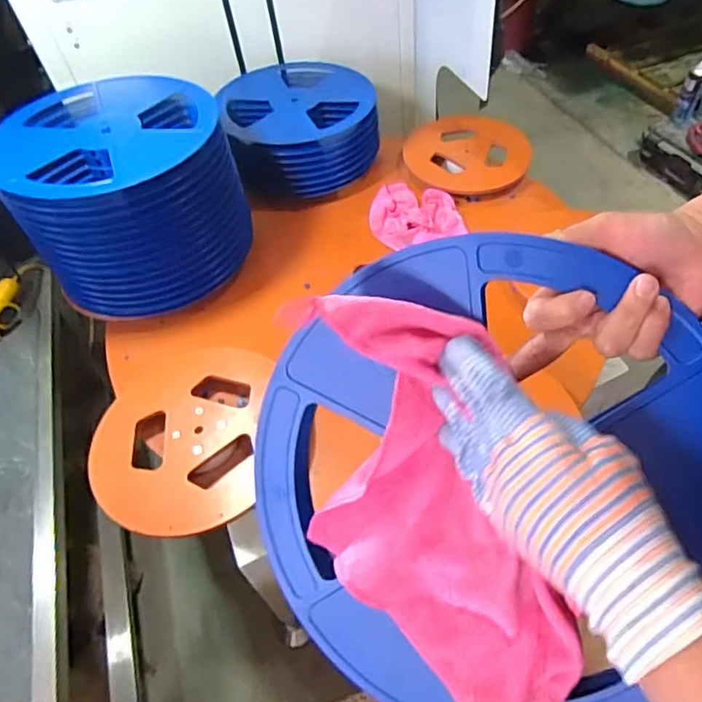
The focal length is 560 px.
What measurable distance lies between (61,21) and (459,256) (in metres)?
1.109

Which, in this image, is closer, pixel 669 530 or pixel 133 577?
pixel 669 530

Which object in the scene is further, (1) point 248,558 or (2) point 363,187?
(2) point 363,187

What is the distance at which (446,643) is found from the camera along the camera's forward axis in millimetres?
374

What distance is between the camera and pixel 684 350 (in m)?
0.308

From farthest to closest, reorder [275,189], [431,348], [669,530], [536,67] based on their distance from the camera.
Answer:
[536,67] > [275,189] > [431,348] > [669,530]

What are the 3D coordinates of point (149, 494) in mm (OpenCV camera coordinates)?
(-245, 172, 774)

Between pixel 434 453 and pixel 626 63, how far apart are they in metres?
2.727

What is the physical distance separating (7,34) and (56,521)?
1237 mm

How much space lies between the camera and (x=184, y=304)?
0.978 metres

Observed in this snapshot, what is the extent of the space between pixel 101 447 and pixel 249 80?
0.809m

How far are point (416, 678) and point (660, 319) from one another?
0.951 ft

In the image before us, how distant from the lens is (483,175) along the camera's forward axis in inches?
44.12

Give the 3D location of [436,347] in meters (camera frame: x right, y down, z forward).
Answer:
(0.053, -0.004, 0.334)

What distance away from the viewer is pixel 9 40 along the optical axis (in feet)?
4.795

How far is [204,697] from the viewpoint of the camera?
1.138 metres

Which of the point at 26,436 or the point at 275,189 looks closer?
the point at 26,436

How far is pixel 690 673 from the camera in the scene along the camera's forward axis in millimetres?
241

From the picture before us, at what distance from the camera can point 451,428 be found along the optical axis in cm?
34.8

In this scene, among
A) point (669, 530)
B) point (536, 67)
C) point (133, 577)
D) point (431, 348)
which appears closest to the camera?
point (669, 530)

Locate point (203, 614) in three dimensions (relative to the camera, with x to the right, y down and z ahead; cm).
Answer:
(-27.7, 50.8, 123.1)

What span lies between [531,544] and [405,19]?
1.337m

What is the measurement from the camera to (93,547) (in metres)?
1.241
